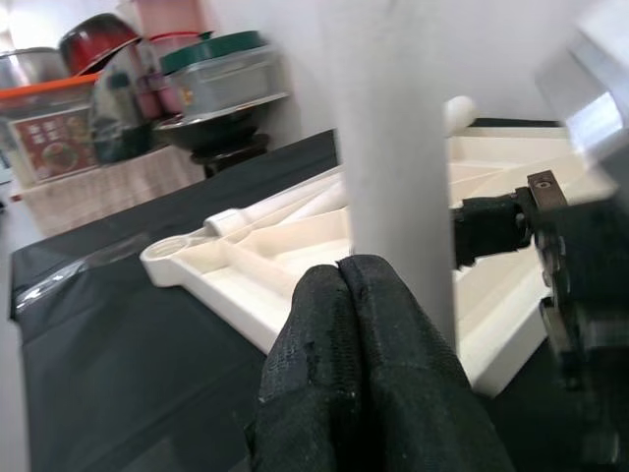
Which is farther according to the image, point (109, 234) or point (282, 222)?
point (109, 234)

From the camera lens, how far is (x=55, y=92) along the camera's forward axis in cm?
102.5

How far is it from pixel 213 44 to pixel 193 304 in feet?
2.626

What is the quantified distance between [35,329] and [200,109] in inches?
30.34

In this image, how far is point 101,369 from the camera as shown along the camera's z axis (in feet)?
1.041

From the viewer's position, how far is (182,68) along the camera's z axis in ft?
3.195

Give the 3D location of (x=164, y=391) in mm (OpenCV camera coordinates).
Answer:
(-109, 112, 281)

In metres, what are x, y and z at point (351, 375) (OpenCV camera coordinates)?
(0.005, 0.022, 0.061)

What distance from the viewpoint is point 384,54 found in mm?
112

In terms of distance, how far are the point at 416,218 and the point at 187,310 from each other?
11.25 inches

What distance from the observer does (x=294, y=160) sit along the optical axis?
751 millimetres

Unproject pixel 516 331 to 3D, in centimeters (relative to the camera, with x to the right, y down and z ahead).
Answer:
(11.6, 5.6, 22.9)

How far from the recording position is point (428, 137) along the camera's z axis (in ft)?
0.410

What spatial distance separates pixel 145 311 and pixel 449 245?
32.2 cm

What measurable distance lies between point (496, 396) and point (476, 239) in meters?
0.114

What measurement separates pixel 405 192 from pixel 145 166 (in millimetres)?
1164

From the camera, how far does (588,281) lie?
109mm

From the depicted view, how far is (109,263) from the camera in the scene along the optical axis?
48.2cm

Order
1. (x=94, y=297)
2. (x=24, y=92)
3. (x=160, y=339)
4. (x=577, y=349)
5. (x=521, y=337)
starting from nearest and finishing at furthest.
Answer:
(x=577, y=349), (x=521, y=337), (x=160, y=339), (x=94, y=297), (x=24, y=92)

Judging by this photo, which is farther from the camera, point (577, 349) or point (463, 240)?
point (463, 240)

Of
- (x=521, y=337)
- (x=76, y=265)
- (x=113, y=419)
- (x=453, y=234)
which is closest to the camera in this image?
(x=453, y=234)

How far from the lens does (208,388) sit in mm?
274

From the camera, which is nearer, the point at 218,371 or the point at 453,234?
the point at 453,234
